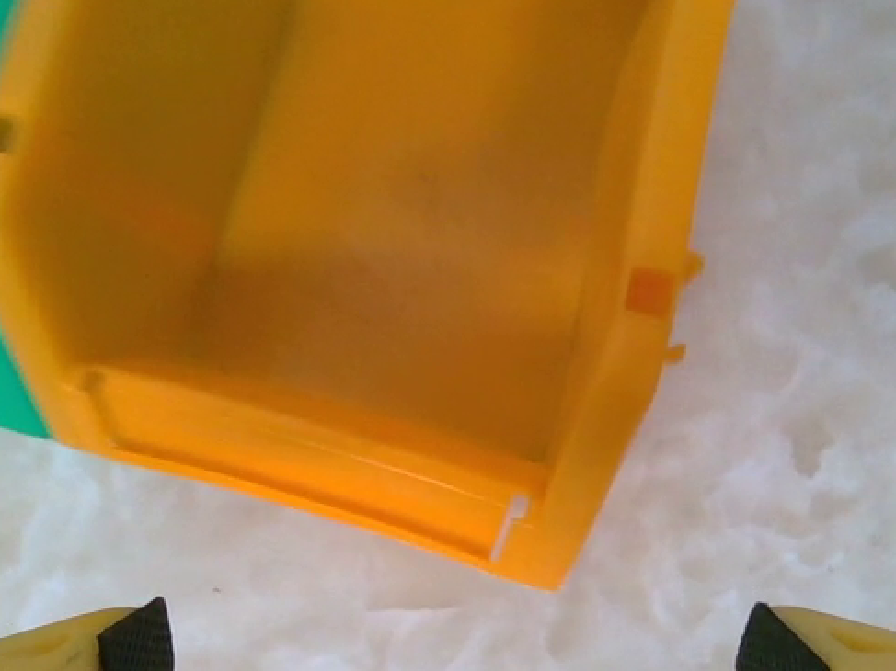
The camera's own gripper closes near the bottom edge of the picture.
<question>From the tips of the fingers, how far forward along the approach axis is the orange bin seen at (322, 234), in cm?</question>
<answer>12.6</answer>
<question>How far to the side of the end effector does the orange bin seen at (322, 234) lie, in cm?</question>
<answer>left: 3.4</answer>
